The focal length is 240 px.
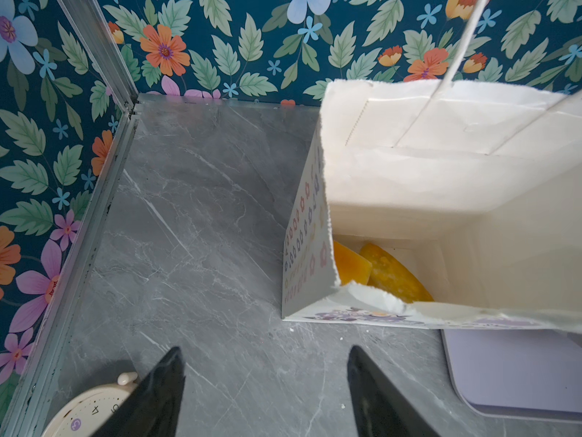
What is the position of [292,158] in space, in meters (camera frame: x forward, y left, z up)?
(0.460, 0.001, 0.103)

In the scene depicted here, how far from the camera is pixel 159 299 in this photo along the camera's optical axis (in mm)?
329

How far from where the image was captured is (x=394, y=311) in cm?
11.1

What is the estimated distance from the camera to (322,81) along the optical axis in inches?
19.70

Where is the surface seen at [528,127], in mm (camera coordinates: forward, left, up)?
(181, -158, 57)

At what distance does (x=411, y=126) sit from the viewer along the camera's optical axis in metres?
0.178

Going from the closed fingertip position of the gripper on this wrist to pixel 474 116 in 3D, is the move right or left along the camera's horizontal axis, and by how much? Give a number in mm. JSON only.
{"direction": "right", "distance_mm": 128}

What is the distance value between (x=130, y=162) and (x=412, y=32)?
52.7 cm

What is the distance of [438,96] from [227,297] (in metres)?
0.314

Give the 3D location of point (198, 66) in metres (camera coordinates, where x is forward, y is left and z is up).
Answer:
(0.463, 0.183, 0.277)

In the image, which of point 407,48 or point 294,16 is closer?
point 294,16

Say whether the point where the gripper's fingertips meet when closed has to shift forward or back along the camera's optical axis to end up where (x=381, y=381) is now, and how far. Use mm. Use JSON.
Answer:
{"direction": "back", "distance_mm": 18}

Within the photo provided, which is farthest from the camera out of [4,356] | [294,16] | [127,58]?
[127,58]

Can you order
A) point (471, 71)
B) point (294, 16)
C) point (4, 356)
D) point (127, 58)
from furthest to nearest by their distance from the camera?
1. point (471, 71)
2. point (127, 58)
3. point (294, 16)
4. point (4, 356)

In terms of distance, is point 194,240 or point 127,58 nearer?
point 194,240

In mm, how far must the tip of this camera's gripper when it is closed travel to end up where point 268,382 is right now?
263

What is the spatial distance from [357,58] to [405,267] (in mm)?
358

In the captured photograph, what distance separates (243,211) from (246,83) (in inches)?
10.44

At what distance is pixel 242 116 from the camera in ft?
1.597

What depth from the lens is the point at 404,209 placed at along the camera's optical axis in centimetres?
28.5

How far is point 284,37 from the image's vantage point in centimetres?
42.8

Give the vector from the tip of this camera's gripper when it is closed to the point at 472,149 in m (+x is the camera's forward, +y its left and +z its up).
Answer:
(0.107, -0.147, 0.101)

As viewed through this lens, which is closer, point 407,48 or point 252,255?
point 252,255

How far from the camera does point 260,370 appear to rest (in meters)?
0.315

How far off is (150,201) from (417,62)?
533 millimetres

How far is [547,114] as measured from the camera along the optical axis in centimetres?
17.1

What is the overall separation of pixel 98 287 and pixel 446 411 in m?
0.492
